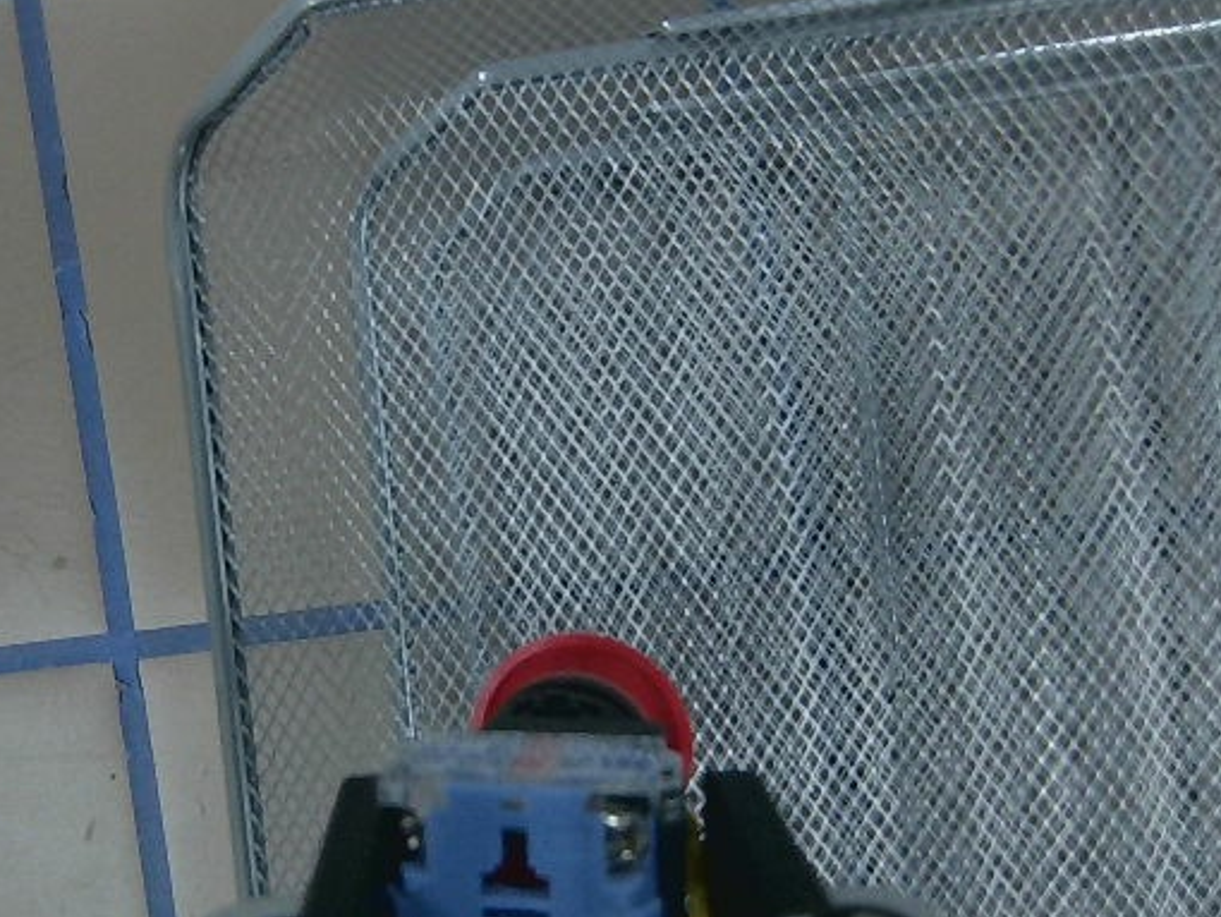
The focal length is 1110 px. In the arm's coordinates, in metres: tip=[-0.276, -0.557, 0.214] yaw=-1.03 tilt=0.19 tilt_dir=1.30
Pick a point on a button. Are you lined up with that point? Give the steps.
Button: pixel (580, 693)
Where the gripper would land: (548, 846)
Offset right in the picture ≈ 0.004 m
Offset up in the picture ≈ 0.016 m
Picture right, in the arm's axes = (cos(yaw), sin(yaw)) = (cos(-1.03), sin(-1.03)) = (0.515, -0.857)
Picture up, in the arm's axes = (-sin(yaw), cos(yaw)) = (0.857, 0.515)
Move = offset right × picture right + offset up × picture up = 0.004 × (0.515, -0.857) + 0.016 × (0.857, 0.515) = (0.016, 0.005) m
Target = tip + move = (-0.276, -0.557) + (0.016, 0.005) = (-0.260, -0.552) m
Distance to move = √(0.016² + 0.005²) = 0.017 m
Lined up (within 0.02 m)? 0.017 < 0.02, so yes
